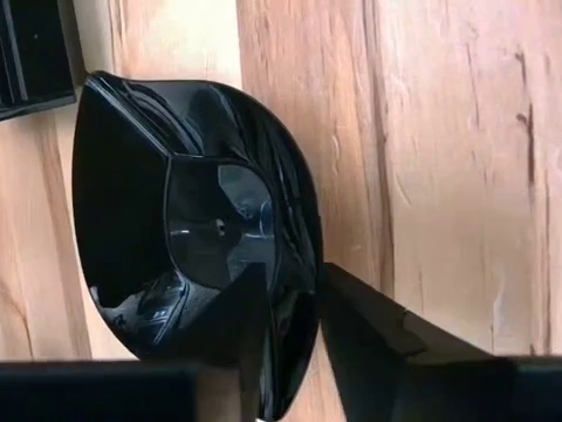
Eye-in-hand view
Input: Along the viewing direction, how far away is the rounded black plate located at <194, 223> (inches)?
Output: 4.0
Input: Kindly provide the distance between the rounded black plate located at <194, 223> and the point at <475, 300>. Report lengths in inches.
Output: 3.1
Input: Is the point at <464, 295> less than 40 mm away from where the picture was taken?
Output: no
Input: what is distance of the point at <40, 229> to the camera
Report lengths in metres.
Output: 0.168
